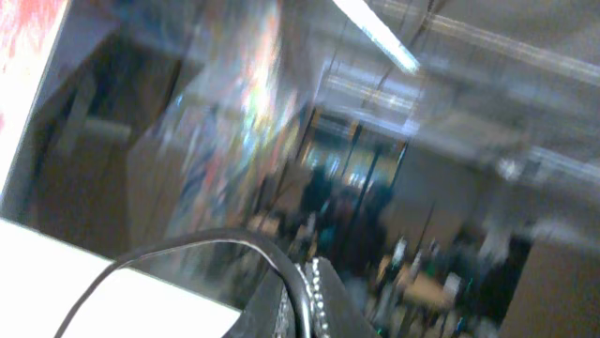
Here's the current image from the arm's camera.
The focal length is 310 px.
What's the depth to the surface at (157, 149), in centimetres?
Roughly 81.0 centimetres
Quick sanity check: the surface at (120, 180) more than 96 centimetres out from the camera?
Nope
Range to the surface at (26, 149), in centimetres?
Roughly 65.1 centimetres
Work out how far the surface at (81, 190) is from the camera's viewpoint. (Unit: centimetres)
Roughly 71.3 centimetres
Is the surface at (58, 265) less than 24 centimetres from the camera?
Nope
